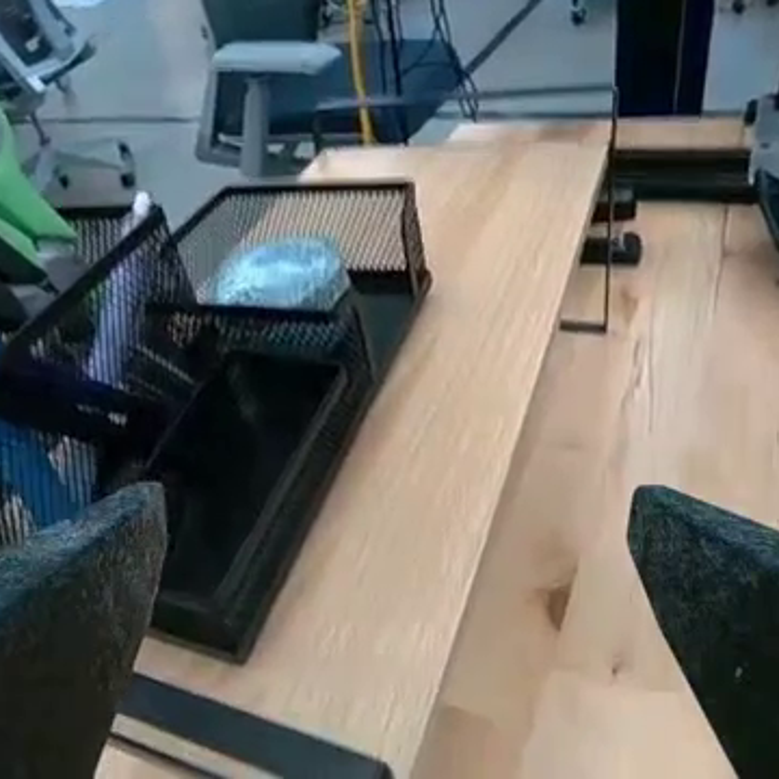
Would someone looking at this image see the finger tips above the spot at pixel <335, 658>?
Yes.
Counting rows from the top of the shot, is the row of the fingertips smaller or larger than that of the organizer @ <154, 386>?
The row number is larger for the fingertips.
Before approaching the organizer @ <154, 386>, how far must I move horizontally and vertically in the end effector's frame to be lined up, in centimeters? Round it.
The sideways and vertical offset from the gripper's axis to the organizer @ <154, 386> is 8 centimeters left and 3 centimeters down.
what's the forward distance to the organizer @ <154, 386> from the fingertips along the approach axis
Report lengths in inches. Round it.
The forward offset of the organizer @ <154, 386> from the gripper's fingertips along the approach axis is 6 inches.
